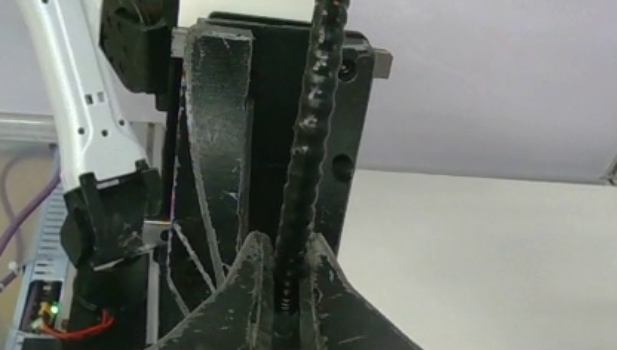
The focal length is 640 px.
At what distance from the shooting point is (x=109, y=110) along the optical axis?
1.697ft

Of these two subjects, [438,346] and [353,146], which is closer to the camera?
[353,146]

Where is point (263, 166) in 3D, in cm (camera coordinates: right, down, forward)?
(-1.6, -0.3, 22.7)

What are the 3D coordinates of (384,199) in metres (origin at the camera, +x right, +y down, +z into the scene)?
(0.097, 0.031, 0.823)

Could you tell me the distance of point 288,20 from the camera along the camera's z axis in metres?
0.225

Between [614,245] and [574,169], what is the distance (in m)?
0.231

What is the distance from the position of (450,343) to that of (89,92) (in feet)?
1.379

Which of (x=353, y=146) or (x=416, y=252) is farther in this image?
(x=416, y=252)

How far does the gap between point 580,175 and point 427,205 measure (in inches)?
14.70

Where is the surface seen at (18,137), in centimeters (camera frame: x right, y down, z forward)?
(-36.6, -4.8, 79.2)

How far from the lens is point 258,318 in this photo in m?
0.094

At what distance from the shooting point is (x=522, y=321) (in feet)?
2.270

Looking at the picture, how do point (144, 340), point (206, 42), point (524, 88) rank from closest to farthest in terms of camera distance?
point (206, 42) < point (144, 340) < point (524, 88)

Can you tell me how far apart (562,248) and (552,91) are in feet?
0.842

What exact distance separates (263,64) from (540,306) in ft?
1.965

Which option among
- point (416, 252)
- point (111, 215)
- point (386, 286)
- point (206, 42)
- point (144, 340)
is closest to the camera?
point (206, 42)

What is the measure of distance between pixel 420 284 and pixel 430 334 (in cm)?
7.0

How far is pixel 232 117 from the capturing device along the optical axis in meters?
0.206

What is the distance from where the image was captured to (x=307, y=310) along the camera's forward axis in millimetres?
96

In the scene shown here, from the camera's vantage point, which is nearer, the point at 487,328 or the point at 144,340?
the point at 144,340

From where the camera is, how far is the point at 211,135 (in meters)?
0.205

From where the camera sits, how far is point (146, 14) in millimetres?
334

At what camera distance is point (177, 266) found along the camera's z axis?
236 millimetres
